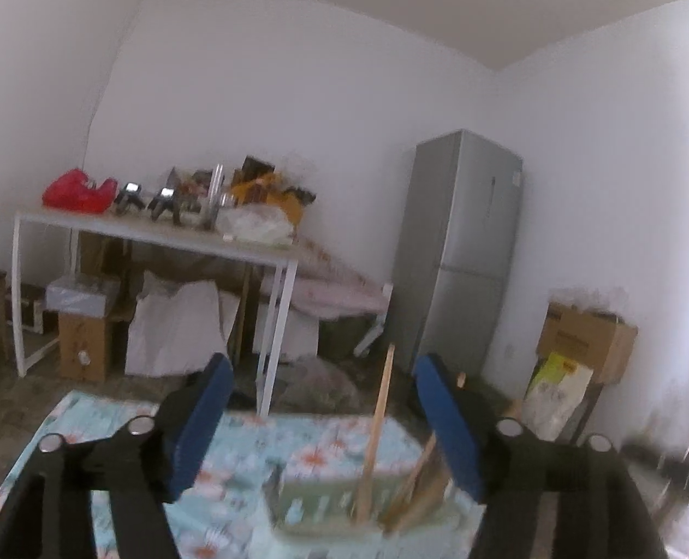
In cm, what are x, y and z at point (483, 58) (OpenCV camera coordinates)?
(131.2, -199.4, 237.9)

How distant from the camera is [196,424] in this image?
0.07 m

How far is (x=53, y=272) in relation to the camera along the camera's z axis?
5.174ft

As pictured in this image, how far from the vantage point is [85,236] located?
1.43 meters

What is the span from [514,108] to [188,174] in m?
2.53

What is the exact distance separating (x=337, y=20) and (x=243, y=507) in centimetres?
294.3

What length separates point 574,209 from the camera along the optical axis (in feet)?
5.50

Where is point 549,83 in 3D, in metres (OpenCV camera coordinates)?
(1.578, -1.456, 1.858)

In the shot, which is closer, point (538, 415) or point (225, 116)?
point (538, 415)

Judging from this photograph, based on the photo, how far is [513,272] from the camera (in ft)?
7.05

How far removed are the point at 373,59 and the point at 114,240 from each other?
2271 millimetres

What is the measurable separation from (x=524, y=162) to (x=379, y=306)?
5.033 ft

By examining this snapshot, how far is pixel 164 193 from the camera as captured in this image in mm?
1358

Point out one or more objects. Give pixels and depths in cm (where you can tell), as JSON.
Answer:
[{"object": "cardboard box", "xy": [588, 335], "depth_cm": 123.9}, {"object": "pale green utensil holder", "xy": [348, 532], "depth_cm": 16.1}, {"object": "grey fridge", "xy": [462, 248], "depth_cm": 199.3}, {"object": "white table", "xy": [146, 233], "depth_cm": 92.5}, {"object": "flowered tablecloth", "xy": [112, 424]}]

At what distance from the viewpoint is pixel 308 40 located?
81.61 inches

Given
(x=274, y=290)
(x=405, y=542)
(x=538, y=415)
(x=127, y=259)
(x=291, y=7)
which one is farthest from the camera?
(x=291, y=7)

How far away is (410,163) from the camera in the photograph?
2.43 metres

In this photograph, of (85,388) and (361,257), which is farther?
(361,257)
